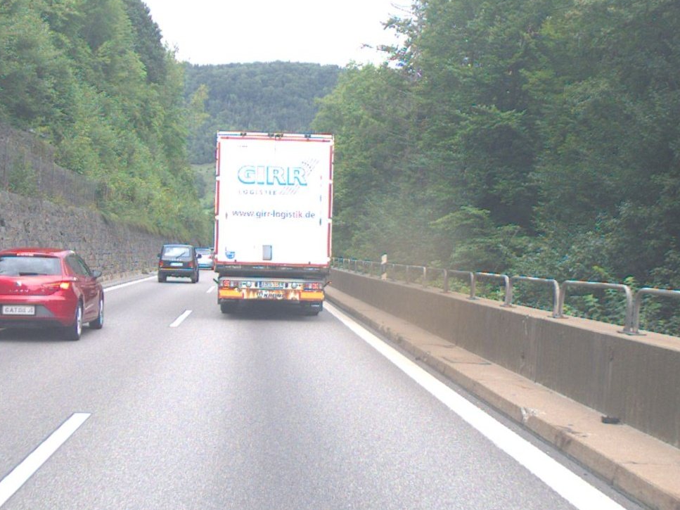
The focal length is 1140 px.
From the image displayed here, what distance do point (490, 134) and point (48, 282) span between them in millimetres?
30891

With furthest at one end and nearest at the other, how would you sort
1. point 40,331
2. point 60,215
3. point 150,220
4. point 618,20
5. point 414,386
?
point 150,220 > point 60,215 > point 618,20 > point 40,331 > point 414,386

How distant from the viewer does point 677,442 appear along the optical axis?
28.6ft

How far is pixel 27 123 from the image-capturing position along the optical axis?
1709 inches

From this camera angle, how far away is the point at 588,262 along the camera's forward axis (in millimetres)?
28410

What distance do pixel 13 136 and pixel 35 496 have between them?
111 ft

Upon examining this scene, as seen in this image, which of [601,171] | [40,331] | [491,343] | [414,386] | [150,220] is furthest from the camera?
[150,220]

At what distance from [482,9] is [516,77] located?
2963mm

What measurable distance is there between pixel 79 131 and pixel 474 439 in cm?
4842

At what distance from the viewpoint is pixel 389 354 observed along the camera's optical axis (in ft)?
56.6

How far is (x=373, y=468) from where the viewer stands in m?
8.20

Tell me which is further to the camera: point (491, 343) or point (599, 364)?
point (491, 343)

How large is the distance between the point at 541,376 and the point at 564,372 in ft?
2.99

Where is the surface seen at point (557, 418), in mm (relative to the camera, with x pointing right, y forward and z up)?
(1859, 9825, -1335)

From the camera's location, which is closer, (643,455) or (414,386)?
(643,455)

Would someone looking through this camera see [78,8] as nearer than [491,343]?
No

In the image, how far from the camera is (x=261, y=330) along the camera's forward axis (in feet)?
71.4

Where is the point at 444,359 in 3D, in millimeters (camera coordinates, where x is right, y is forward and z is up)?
(1382, 15213, -1320)

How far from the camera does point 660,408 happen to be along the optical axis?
911cm

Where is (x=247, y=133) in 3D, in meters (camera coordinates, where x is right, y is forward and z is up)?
(-1.97, 24.04, 2.46)

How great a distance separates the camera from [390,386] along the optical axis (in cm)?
1308

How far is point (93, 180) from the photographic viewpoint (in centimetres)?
5127

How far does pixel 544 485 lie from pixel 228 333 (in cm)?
1381
